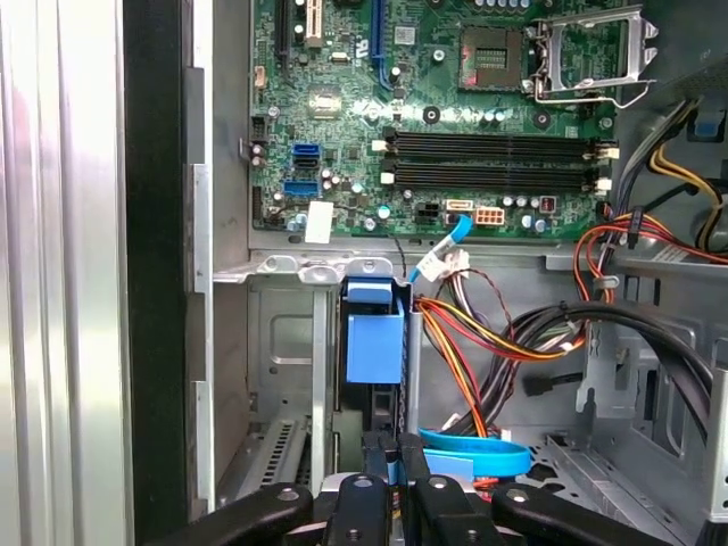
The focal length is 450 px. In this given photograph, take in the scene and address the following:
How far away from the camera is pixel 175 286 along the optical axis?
0.15 meters

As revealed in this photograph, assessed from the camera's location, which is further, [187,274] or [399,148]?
[399,148]

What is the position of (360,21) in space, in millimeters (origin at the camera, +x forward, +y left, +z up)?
(295, 3, 171)

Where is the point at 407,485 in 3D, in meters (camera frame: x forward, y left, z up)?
(0.120, -0.012, -0.055)

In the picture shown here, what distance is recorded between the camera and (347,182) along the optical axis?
11.87 inches

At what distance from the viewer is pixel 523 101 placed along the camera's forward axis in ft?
0.99

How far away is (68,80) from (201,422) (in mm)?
285

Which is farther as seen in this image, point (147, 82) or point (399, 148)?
point (399, 148)

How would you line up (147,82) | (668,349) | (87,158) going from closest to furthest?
(147,82)
(668,349)
(87,158)

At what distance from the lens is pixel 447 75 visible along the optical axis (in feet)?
0.98

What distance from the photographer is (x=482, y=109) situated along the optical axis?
301mm

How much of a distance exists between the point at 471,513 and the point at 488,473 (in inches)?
2.88

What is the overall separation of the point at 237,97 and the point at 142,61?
134 mm

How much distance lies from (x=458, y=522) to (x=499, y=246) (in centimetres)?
25.0

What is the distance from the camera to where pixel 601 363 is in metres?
0.27

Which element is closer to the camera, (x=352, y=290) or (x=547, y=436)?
(x=352, y=290)

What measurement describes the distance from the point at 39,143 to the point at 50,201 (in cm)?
4.1

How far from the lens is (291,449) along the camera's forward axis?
273 millimetres

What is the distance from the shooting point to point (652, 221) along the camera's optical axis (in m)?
0.28

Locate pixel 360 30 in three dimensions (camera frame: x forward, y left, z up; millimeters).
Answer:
(295, 3, 165)

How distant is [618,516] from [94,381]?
0.35 meters

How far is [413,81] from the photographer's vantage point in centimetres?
29.9

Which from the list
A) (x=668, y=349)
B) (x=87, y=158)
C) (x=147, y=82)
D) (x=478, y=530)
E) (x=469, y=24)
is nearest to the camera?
(x=478, y=530)
